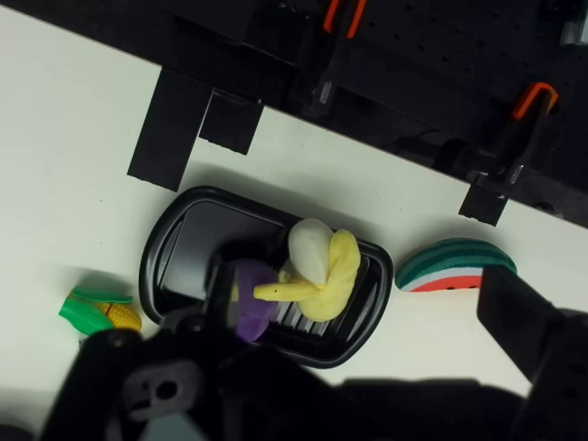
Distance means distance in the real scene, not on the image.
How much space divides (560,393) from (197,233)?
1.254 feet

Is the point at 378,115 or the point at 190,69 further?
the point at 378,115

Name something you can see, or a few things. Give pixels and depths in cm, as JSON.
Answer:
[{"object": "purple plush", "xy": [256, 304], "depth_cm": 41.0}, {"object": "black tray", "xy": [204, 241], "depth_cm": 44.4}, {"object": "toy corn", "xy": [101, 312], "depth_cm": 41.6}, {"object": "half-peeled toy banana", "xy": [332, 299], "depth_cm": 42.5}]

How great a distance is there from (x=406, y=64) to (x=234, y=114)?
0.164 meters

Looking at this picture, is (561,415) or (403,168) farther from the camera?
(403,168)

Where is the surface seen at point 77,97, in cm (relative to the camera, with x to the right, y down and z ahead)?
(-19.4, -11.0, 39.4)

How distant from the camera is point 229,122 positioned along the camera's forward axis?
42.5cm

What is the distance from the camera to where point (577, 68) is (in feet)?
1.442

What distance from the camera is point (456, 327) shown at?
0.545 metres

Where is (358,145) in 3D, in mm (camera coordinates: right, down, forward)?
(64, -75, 454)

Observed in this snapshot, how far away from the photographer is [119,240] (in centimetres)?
43.7

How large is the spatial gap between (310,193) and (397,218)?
9.9 centimetres

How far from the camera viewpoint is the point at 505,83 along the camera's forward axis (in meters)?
0.432

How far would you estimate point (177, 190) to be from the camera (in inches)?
17.05

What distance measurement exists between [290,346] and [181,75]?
295 mm

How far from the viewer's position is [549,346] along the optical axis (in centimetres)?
10.2

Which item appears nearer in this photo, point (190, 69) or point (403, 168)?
point (190, 69)

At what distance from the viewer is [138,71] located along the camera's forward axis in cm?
39.7
